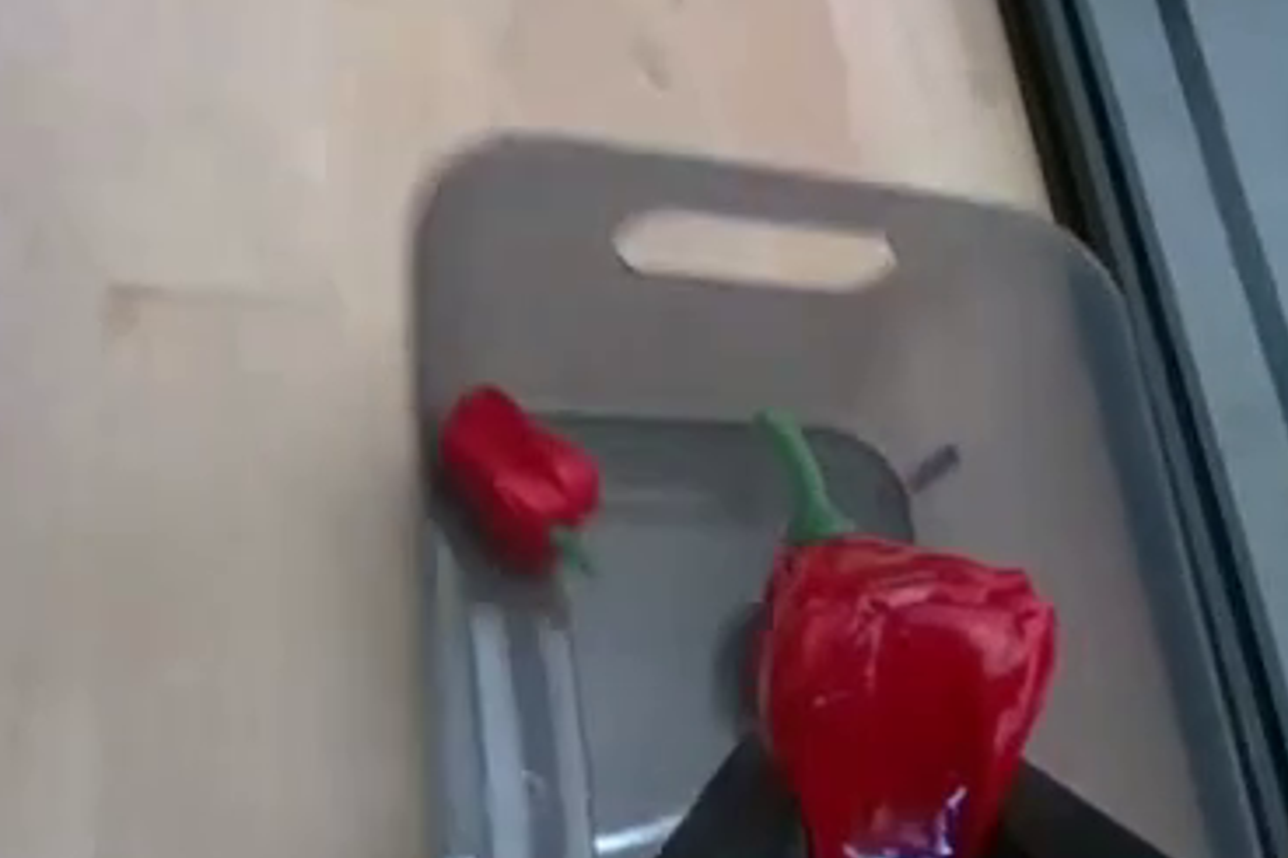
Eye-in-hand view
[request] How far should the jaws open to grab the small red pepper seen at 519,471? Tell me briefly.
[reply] About 3.2 cm.
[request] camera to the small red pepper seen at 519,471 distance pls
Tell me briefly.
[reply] Around 21.9 cm.
